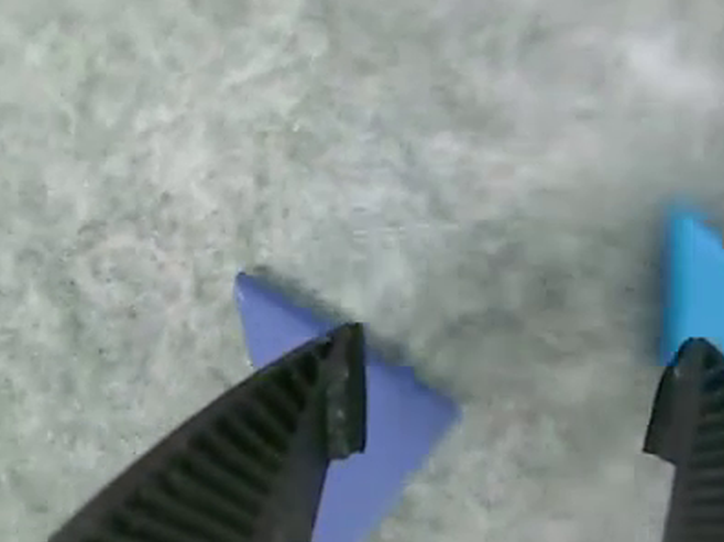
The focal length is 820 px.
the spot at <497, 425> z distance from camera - 0.165 meters.
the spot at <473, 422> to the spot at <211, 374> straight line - 0.052 meters.
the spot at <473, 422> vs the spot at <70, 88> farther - The spot at <473, 422>.
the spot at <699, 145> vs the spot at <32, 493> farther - The spot at <32, 493>.
